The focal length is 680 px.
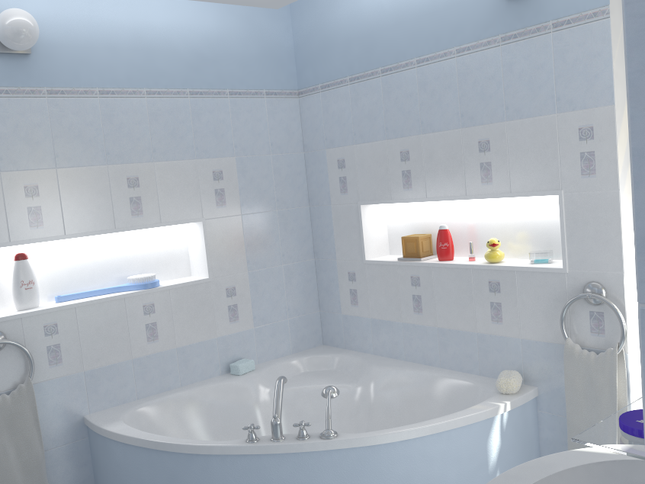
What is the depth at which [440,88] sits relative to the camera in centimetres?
331

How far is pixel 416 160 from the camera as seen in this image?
11.4 feet

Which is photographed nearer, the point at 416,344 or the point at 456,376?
the point at 456,376

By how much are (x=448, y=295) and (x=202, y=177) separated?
148 cm

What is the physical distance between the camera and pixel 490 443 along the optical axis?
291 cm

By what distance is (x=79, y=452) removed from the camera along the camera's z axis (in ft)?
10.9

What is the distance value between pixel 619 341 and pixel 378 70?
182 centimetres

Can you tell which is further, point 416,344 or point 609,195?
point 416,344

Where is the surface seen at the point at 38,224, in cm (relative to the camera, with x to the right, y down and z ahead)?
(-134, -8, 318)

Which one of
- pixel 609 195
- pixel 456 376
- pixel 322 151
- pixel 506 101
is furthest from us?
pixel 322 151

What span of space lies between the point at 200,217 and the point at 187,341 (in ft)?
2.23

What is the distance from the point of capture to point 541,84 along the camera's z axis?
114 inches

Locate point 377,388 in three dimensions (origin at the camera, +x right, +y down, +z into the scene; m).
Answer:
(0.29, 0.78, 3.60)

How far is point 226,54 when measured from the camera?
3831mm

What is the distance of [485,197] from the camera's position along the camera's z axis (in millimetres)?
3182

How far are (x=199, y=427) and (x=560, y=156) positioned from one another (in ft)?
7.35

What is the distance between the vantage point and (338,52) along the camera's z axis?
151 inches

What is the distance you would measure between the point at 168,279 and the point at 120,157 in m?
0.76

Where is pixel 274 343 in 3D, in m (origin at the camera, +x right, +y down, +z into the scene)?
(-0.29, 0.61, 4.05)

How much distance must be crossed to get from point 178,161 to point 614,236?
220 cm

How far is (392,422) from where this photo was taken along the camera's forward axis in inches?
139

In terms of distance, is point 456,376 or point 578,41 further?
point 456,376

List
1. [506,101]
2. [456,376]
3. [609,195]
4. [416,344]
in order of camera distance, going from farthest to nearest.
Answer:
[416,344] > [456,376] > [506,101] > [609,195]
